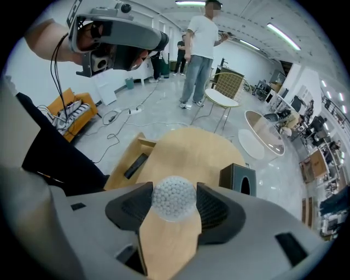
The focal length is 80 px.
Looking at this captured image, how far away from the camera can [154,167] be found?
348 mm

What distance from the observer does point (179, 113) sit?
131.6cm

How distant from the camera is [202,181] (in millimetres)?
321

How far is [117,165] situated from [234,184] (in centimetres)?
53.8

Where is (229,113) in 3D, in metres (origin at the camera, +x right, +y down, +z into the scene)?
(1.164, -0.613, 1.477)

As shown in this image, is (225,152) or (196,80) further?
(196,80)

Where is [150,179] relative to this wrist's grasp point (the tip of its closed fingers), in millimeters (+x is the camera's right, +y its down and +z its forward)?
(-90, 102, 211)

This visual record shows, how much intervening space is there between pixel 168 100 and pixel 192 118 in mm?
655

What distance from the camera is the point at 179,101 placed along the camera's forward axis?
1.553 meters

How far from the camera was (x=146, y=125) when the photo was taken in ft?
3.698

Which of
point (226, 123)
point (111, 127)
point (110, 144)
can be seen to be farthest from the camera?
point (226, 123)

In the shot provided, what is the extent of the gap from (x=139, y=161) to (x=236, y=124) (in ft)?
5.358

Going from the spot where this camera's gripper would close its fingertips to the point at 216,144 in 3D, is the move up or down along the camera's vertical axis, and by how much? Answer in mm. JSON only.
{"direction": "up", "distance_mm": 39}

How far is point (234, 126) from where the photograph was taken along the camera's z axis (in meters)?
1.237

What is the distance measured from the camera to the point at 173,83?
7.242 feet

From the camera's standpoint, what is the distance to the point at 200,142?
437 millimetres

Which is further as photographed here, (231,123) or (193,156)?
(231,123)

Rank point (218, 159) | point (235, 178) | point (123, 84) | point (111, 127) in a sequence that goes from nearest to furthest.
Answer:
point (235, 178) → point (218, 159) → point (111, 127) → point (123, 84)

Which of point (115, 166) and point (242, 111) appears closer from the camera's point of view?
point (115, 166)

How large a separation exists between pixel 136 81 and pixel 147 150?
2.983 meters

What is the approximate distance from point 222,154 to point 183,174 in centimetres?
23.3

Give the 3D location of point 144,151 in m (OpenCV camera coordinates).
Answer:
(-0.194, 0.063, 0.521)

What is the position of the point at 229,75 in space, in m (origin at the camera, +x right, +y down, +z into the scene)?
(1.052, -1.256, 1.124)

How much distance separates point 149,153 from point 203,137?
0.345 metres

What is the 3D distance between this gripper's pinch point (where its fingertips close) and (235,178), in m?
0.269

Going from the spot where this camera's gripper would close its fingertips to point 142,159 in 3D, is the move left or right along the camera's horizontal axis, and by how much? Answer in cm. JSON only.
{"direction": "left", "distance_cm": 18.7}

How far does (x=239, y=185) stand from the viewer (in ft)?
0.724
